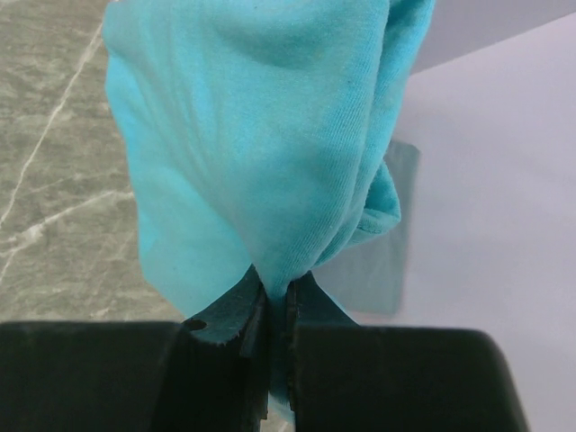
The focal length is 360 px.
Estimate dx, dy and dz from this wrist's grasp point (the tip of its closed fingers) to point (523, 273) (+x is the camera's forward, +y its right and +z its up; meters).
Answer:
(0.193, 0.228, -0.039)

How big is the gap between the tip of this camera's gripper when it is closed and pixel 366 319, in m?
0.32

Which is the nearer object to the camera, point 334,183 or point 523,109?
point 334,183

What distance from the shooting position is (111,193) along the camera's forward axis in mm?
374

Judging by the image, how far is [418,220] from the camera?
17.96 inches

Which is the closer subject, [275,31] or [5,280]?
[275,31]

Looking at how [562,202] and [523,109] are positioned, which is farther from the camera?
[523,109]

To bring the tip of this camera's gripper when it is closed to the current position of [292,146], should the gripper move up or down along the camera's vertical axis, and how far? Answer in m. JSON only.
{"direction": "up", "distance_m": 0.040}

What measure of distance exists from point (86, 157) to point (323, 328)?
0.40m

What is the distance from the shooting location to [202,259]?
18.7 centimetres

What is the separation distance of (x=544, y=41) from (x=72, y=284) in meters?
0.54

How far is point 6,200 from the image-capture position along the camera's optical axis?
12.88 inches

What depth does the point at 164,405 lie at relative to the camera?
32 mm

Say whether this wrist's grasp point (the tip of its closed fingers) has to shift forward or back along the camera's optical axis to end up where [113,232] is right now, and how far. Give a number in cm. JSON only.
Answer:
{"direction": "forward", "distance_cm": 22.6}

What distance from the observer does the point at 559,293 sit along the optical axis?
315mm

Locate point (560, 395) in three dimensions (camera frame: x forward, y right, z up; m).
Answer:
(0.305, 0.230, -0.158)

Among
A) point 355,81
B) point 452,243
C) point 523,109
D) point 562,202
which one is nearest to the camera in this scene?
point 355,81

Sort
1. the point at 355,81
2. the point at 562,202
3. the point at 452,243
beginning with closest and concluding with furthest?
the point at 355,81 → the point at 562,202 → the point at 452,243

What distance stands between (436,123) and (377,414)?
0.48 m

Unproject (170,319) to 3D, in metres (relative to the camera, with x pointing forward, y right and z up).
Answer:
(0.409, -0.145, -0.122)

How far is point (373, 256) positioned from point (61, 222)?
1.124ft

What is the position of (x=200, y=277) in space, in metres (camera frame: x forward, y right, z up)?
(0.191, -0.051, -0.034)

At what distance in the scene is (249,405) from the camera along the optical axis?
0.229 ft

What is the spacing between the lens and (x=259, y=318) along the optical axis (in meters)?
0.08

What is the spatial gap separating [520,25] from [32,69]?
0.49 m

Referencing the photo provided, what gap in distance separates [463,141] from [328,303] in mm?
393

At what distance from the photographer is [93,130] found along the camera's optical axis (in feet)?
1.19
